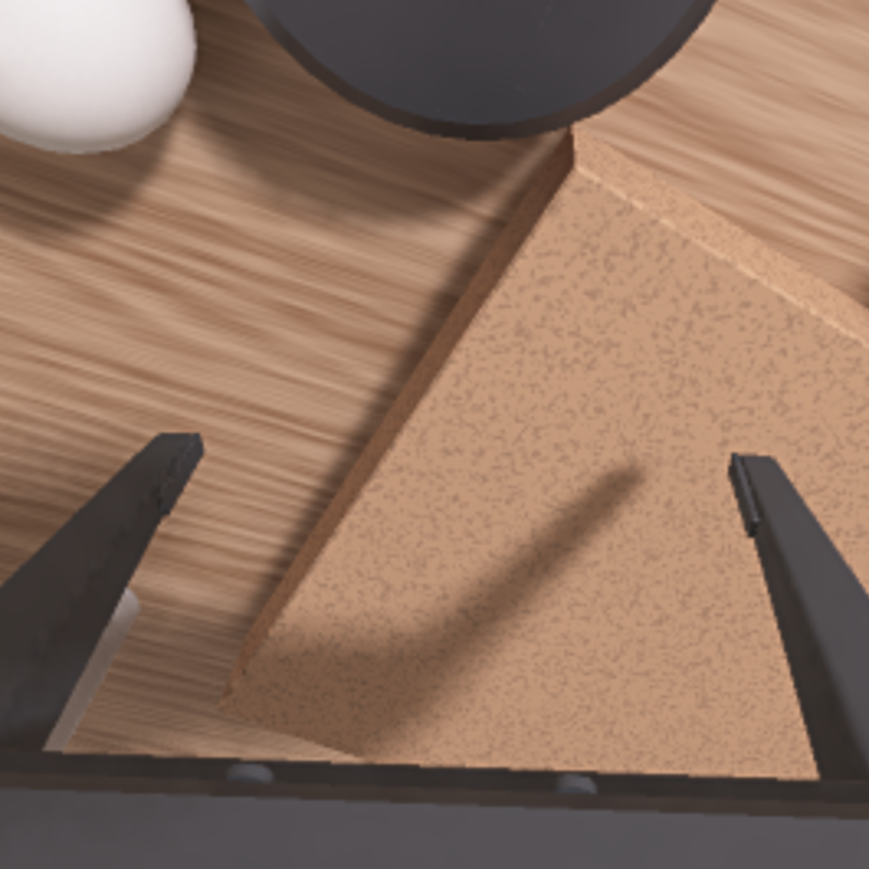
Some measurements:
(1) find the forward offset of the ball from the fingertips along the gripper's axis
Answer in m. Format: JSON
Solution: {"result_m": 0.012}
(2) you're the gripper. is the spot at 860,142 less than 0.04 meters from your fingertips? Format: JSON
Solution: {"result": false}
(3) Give the lateral move that would center the gripper on the ball. Answer in m. Format: JSON Count right as positive.
Solution: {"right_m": -0.061}
(4) Along the gripper's pointing direction, would the box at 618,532 lie beyond a 0.05 meters advance? Format: JSON
Solution: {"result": false}
(5) I need to center on the box. Shift left or right? Format: JSON
Solution: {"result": "right"}
